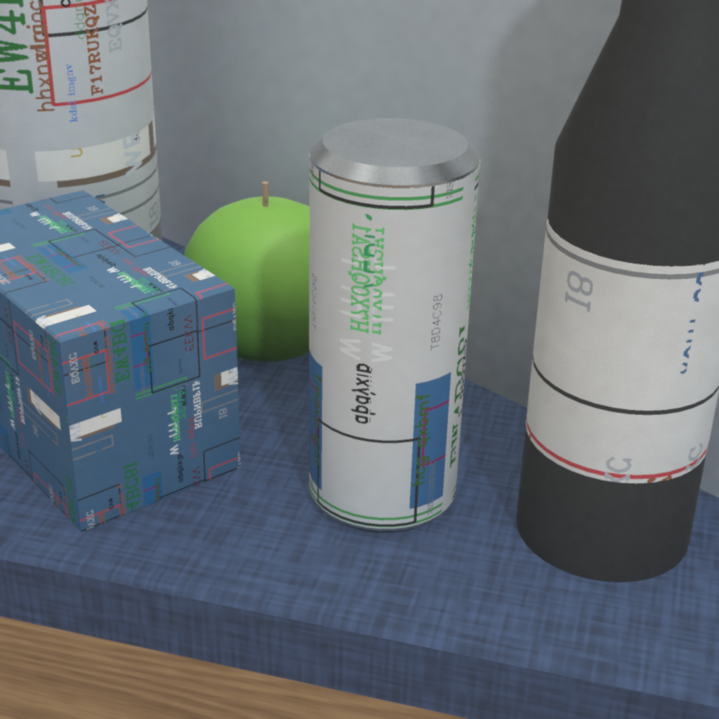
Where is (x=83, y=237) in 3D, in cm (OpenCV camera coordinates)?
(-10.2, -4.5, 45.2)

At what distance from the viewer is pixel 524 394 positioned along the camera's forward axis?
49.8 cm

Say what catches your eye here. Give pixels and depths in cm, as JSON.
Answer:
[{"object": "can", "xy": [388, 318], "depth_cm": 37.9}]

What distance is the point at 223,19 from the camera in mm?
547

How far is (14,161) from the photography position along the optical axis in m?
0.50

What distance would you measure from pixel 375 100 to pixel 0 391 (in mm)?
188

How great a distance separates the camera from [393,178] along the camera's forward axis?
14.09 inches

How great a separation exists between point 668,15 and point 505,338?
0.615 feet

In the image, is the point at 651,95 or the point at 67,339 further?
the point at 67,339

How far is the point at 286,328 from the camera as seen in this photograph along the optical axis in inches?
19.44

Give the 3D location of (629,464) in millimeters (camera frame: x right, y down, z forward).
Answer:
(84, 33, 381)

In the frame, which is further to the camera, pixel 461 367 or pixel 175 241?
pixel 175 241

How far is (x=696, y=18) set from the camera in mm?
327

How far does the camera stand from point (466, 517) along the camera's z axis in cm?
43.4

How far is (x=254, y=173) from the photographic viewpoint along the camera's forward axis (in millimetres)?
570

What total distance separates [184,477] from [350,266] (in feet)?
0.38

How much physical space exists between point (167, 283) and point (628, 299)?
6.25 inches

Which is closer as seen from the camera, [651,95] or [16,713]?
[651,95]
